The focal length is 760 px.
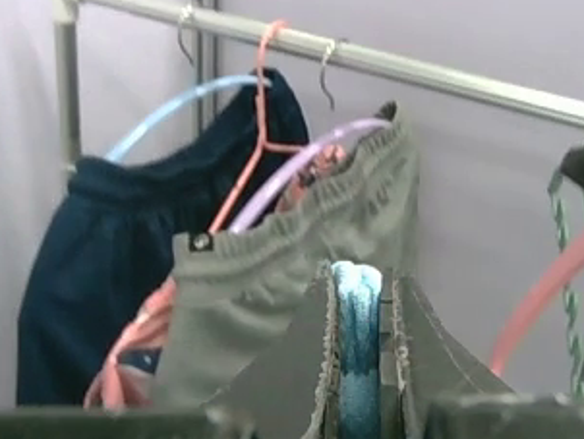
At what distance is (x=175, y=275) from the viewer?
0.540 meters

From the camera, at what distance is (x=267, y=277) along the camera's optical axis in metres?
0.597

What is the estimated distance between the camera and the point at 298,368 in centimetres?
9.5

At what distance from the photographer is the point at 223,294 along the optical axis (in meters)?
0.556

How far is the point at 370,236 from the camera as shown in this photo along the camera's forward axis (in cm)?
72.2

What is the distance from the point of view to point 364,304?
124 mm

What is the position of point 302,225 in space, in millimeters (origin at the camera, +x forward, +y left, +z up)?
(625, -10, -4)

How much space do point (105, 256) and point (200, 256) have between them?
11.7 centimetres

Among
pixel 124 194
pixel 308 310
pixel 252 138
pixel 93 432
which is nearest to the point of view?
pixel 93 432

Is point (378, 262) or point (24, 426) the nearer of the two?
point (24, 426)

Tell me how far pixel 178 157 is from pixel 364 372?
0.607 metres

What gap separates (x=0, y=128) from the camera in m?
0.842

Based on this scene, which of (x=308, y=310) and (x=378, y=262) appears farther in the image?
(x=378, y=262)

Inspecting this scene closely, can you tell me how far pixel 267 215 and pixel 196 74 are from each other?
0.542 m

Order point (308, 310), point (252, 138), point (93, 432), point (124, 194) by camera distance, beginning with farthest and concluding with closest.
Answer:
point (252, 138) > point (124, 194) > point (308, 310) > point (93, 432)

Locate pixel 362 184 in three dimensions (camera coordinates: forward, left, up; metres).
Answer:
(0.697, -0.066, 0.032)

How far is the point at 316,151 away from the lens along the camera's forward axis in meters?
0.612

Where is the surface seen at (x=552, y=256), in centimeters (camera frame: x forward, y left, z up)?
(87.1, -30.7, -4.4)

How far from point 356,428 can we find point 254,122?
2.178 feet

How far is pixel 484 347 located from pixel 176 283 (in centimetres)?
56.6

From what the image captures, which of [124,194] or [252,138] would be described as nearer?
[124,194]

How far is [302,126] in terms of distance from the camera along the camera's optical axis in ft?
2.848

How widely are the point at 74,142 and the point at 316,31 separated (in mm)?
340
